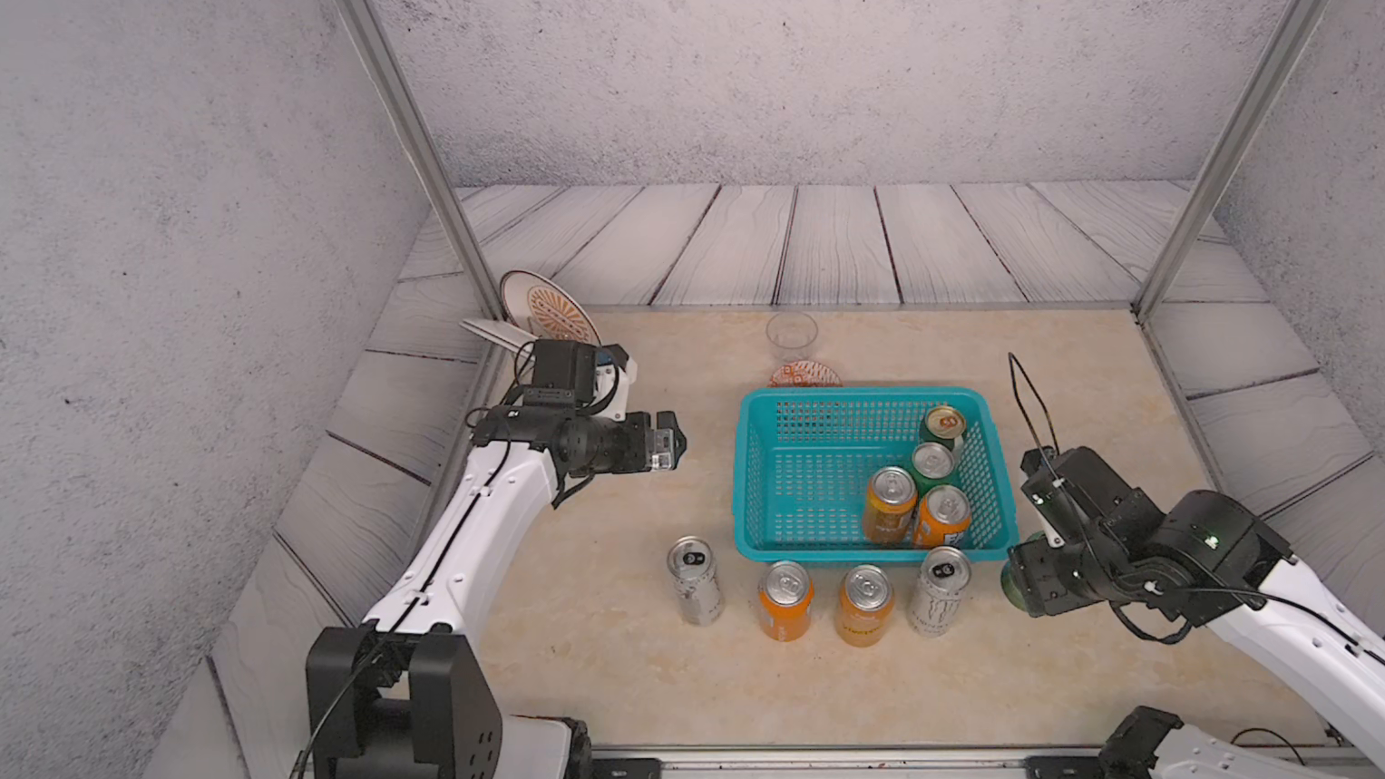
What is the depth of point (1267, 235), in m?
0.964
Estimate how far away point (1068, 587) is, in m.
0.614
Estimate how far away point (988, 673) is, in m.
0.835
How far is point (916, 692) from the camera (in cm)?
81.8
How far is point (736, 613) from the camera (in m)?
0.880
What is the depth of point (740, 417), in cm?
96.3
